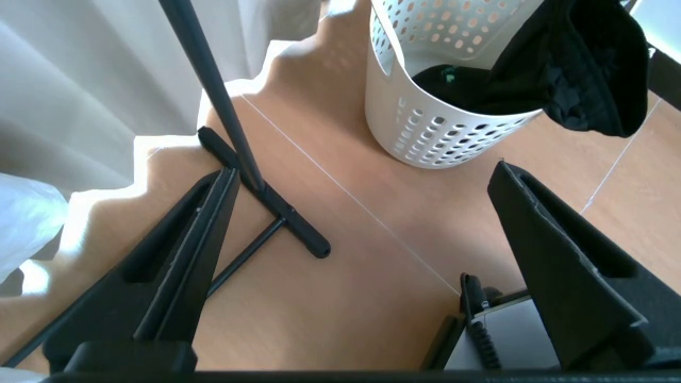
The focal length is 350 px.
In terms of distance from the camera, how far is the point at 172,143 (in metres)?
0.81

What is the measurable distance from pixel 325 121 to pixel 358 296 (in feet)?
1.38

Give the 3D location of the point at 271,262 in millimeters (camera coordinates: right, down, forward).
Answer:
(-145, 155, 756)

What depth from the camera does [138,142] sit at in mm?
780

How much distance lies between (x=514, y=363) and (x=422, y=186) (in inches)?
16.94

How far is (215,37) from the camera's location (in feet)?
2.25

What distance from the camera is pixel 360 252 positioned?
2.545 ft

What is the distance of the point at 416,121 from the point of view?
1.976ft

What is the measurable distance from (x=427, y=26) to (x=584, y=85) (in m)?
0.41

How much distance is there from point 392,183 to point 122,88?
0.57 m

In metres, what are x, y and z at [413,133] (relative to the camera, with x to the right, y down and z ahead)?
(0.138, -0.106, 0.646)

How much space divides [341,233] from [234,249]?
23.5 cm

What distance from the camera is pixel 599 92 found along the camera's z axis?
1.690 feet

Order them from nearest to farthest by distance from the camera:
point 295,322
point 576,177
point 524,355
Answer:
1. point 524,355
2. point 295,322
3. point 576,177

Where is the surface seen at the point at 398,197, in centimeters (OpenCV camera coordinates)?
(13.9, 1.6, 81.9)

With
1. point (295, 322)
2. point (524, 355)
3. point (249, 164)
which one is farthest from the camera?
point (295, 322)

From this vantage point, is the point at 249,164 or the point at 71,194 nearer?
the point at 249,164

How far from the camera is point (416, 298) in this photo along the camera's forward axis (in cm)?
75.5

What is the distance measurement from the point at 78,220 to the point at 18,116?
370mm

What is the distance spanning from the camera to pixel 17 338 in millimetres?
674

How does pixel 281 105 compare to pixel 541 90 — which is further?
pixel 281 105

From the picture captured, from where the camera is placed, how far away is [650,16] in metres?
0.87

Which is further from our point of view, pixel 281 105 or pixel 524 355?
pixel 281 105
